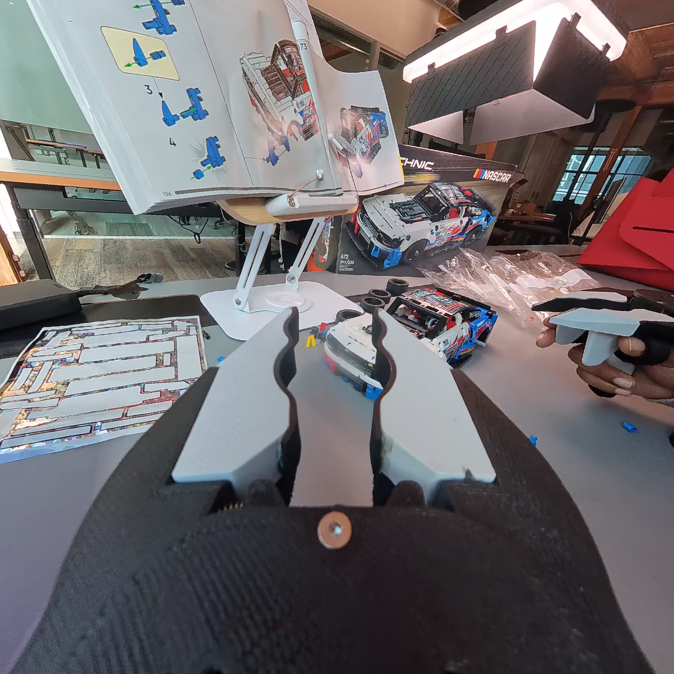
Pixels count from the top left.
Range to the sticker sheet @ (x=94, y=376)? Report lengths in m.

Roughly 0.268 m

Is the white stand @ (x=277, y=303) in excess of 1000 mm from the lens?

No

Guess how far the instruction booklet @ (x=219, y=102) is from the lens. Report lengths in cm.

Roughly 22.4 cm

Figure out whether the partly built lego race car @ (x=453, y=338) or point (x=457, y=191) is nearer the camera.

The partly built lego race car @ (x=453, y=338)

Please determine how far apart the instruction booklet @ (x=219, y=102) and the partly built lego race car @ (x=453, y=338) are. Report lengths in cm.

Roughly 32.1 cm

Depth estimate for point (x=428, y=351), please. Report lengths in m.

Roughly 0.102 m

